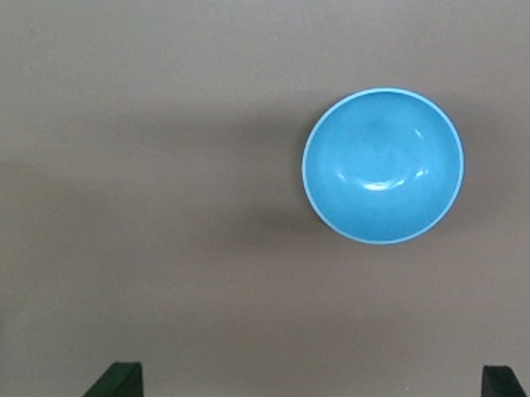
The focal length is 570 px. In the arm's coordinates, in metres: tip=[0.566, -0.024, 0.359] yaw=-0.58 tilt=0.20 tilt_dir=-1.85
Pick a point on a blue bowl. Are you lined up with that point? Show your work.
Blue bowl: at (384, 161)
Spot straight below the gripper: (314, 126)
Error right in the image ≈ 0.062 m
Error up in the image ≈ -0.040 m
Image right, in the arm's axes = (cos(yaw), sin(yaw)) = (cos(-0.58), sin(-0.58)) = (0.836, -0.548)
Image up, in the arm's axes = (-sin(yaw), cos(yaw)) = (0.548, 0.836)
Move = error right × image right + error up × image up = 0.062 × (0.836, -0.548) + (-0.040) × (0.548, 0.836) = (0.030, -0.067) m
Target = tip + move = (0.566, -0.024) + (0.030, -0.067) = (0.596, -0.091) m
Length of the move = √(0.030² + (-0.067)²) = 0.073 m
Lined up (within 0.02 m)? 0.073 ≥ 0.02, so no
